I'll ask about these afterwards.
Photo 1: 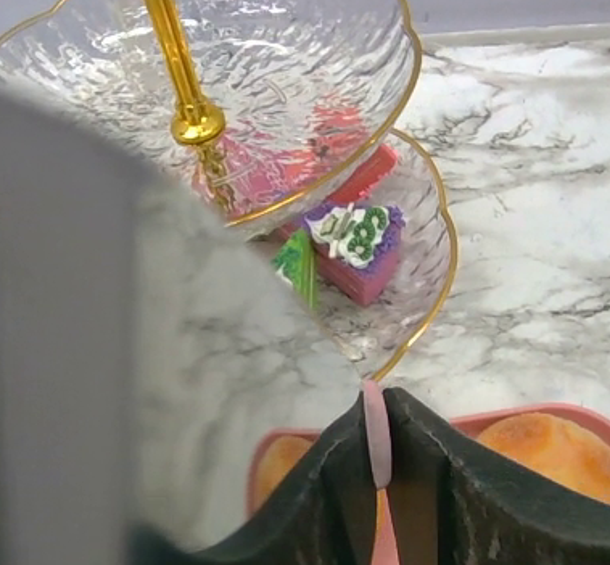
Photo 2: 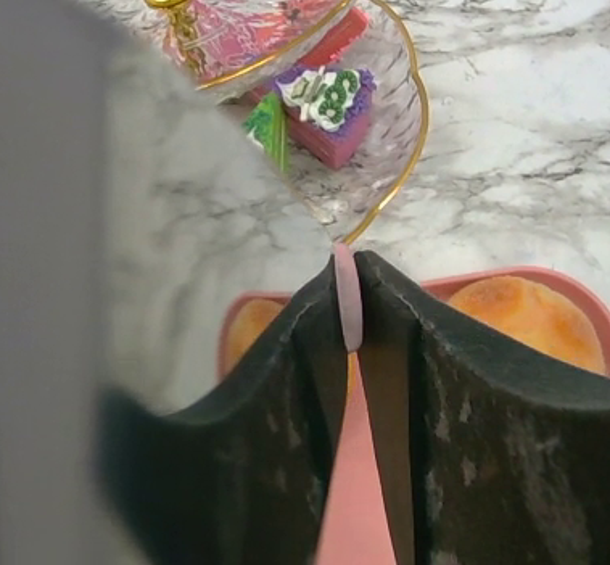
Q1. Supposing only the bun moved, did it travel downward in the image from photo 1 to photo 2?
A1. no

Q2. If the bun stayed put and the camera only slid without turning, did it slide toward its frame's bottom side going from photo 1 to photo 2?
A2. yes

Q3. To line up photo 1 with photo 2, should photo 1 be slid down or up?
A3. up

